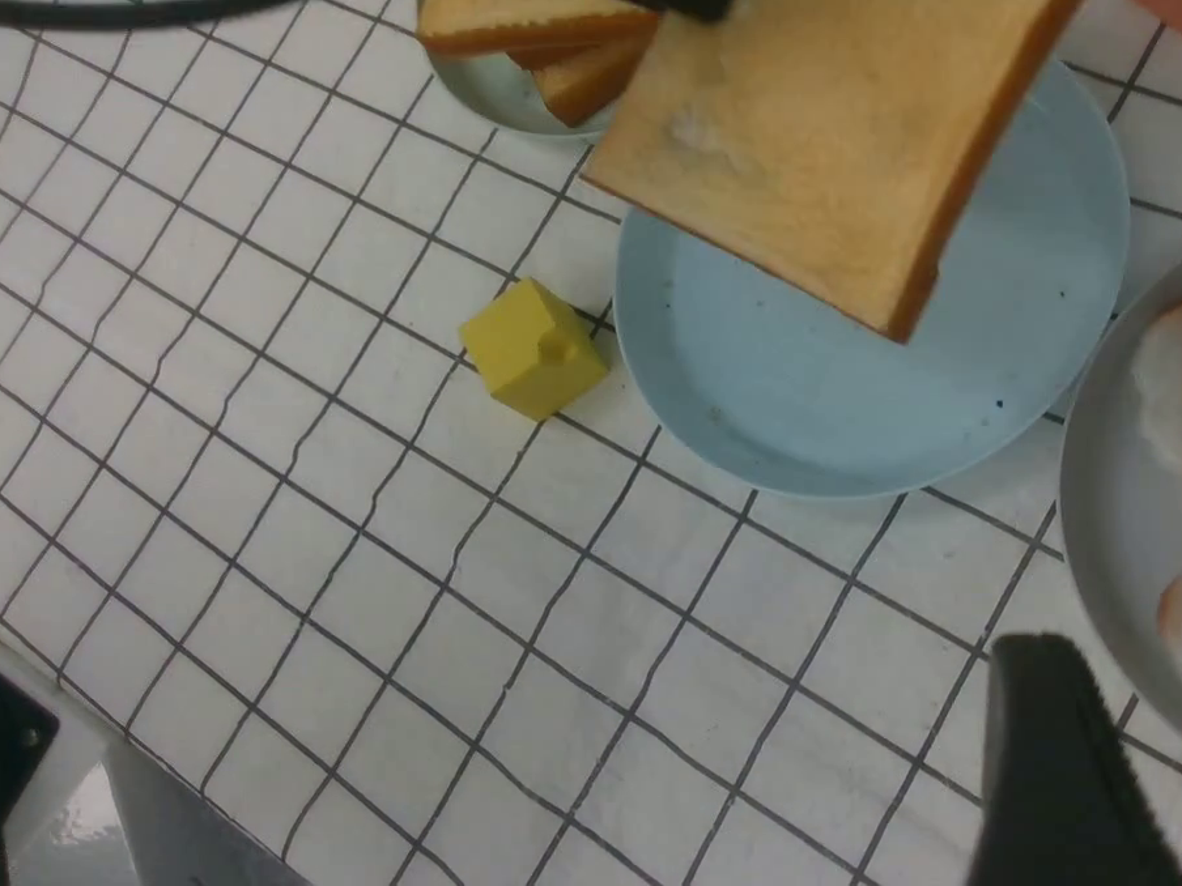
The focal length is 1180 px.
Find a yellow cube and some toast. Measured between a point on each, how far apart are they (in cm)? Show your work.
Yellow cube: at (528, 345), depth ≈ 43.6 cm
Toast: at (802, 136), depth ≈ 33.8 cm
Difference in the image plane ≈ 11.1 cm
Depth difference = 43.6 - 33.8 = 9.8 cm
Straight-line distance = √(difference in the image plane² + depth difference²) = √(11.1² + 9.8²) = 14.8 cm
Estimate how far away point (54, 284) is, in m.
0.586
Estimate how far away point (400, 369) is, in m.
0.496
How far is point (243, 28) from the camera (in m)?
0.592
